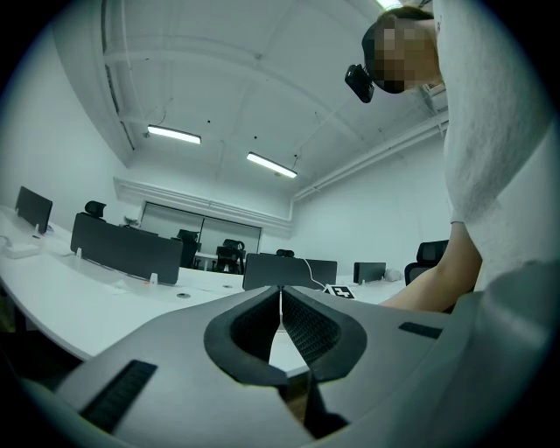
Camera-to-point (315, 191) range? About 12.6 ft
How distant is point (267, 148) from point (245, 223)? About 7.4 ft
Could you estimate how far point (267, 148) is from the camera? About 9.7 ft
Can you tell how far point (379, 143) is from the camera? About 7.0 ft
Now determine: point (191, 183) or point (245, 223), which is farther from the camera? Point (245, 223)
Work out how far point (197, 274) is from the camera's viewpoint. About 3.2 ft
